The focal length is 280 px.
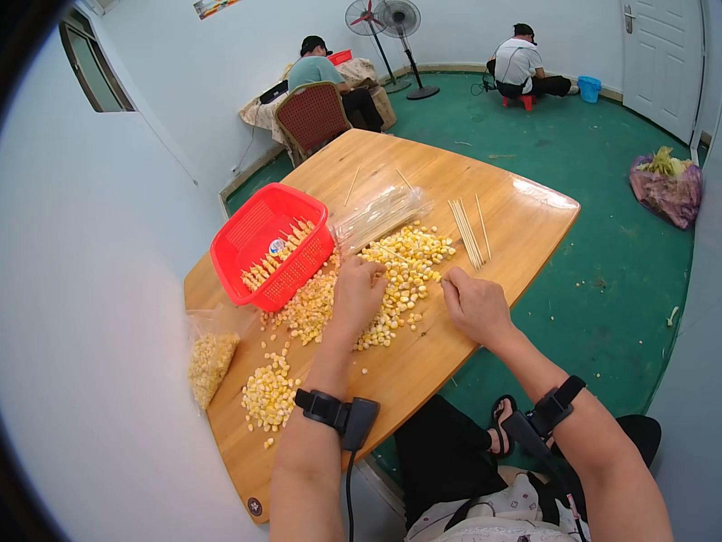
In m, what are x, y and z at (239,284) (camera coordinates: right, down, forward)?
(-0.262, 0.027, 0.557)

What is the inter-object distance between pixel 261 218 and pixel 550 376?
70.0 cm

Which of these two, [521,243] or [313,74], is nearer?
[521,243]

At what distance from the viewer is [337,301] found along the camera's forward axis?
364 mm

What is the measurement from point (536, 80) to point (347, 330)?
104.71 inches

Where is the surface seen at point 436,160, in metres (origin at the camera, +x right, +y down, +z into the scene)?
(0.164, -0.251, 0.577)

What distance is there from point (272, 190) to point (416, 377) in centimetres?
53.6

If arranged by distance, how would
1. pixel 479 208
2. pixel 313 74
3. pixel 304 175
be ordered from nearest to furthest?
pixel 479 208 < pixel 304 175 < pixel 313 74

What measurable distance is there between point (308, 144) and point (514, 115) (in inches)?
66.81

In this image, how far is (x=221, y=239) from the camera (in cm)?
63.7

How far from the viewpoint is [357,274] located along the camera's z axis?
36.4 cm

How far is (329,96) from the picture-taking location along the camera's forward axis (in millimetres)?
1419

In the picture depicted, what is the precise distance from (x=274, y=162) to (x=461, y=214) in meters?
3.068

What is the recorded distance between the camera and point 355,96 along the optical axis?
1.825 meters

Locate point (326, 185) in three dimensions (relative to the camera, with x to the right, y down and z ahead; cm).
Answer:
(-9.4, -22.4, 70.4)

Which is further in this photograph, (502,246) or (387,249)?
(387,249)

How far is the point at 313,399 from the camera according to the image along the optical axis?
298mm

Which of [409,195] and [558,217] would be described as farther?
[409,195]

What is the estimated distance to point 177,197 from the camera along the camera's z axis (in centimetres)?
184.6

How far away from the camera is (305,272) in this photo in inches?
19.44

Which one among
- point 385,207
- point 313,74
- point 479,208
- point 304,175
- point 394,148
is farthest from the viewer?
point 313,74

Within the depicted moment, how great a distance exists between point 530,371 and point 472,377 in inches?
31.56

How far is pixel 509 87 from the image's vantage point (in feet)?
5.615
